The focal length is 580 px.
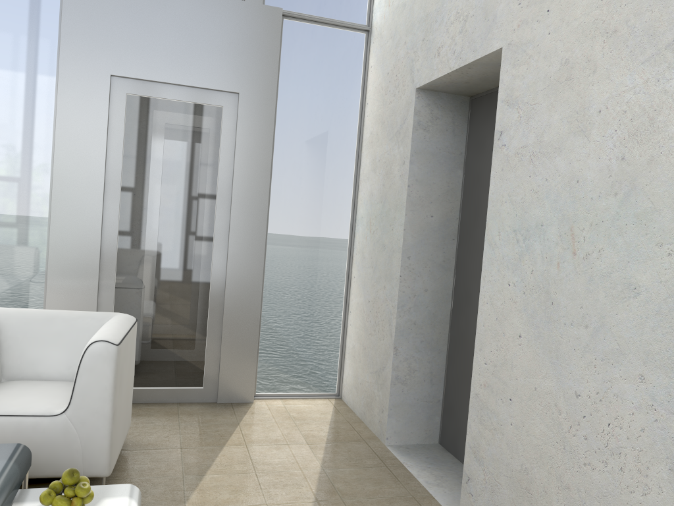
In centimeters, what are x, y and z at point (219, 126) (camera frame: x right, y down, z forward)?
(-78, -84, 389)

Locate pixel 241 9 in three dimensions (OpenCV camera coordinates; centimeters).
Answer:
(-63, -160, 385)

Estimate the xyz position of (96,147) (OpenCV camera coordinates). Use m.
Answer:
(-1.51, -0.66, 3.66)

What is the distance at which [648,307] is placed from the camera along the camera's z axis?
1677 millimetres

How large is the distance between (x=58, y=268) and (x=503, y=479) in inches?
113

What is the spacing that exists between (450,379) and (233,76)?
2.38 metres

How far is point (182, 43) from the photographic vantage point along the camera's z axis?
3758mm

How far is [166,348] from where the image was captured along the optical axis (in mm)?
3897

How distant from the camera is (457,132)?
11.4ft

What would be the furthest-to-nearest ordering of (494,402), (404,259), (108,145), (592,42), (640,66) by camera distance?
1. (108,145)
2. (404,259)
3. (494,402)
4. (592,42)
5. (640,66)

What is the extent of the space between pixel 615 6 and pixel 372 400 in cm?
262

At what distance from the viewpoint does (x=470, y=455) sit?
2.55 metres

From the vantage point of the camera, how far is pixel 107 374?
2.56m

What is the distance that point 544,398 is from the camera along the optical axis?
2.10 m

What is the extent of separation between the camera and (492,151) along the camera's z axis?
3193 millimetres

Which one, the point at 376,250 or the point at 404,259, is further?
the point at 376,250

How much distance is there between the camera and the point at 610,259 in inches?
72.0

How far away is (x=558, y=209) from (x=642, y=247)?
0.41m

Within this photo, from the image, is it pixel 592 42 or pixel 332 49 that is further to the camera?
pixel 332 49

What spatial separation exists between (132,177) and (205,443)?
1.73 meters

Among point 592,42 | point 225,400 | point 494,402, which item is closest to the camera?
point 592,42

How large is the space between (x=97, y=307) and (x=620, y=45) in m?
3.24

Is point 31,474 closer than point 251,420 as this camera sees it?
Yes
